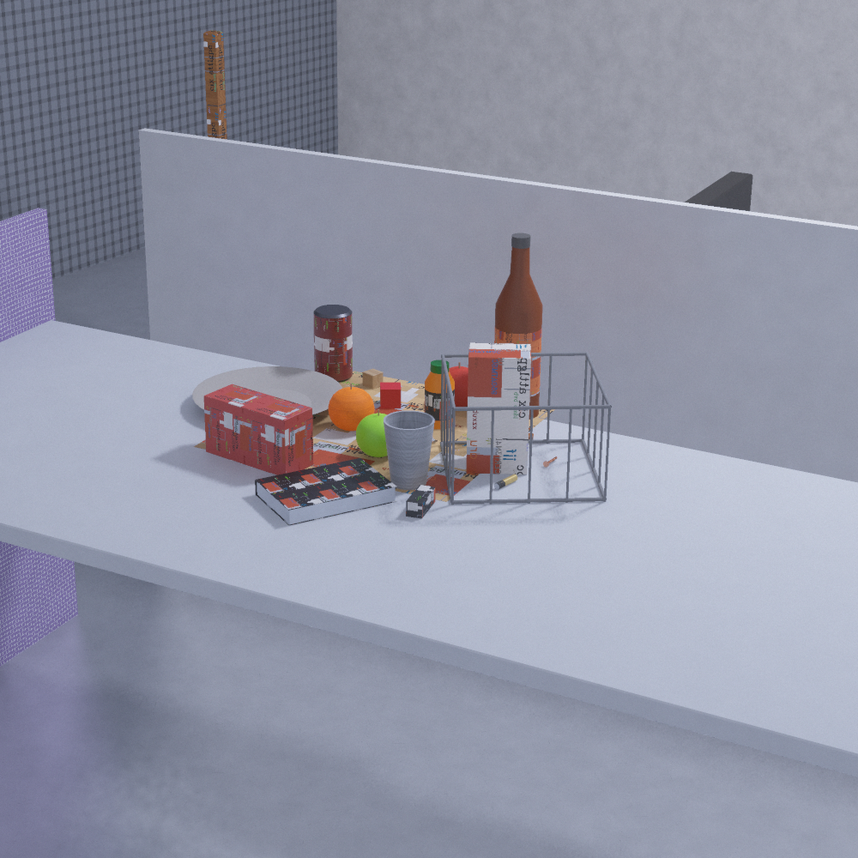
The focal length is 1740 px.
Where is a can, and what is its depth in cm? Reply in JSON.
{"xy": [333, 341], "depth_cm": 294.2}
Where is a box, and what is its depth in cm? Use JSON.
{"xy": [258, 430], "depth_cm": 260.7}
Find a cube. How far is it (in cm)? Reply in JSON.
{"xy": [372, 378], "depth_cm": 293.9}
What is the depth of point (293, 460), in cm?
260.8
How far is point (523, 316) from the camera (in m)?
2.75
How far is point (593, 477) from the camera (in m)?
2.62
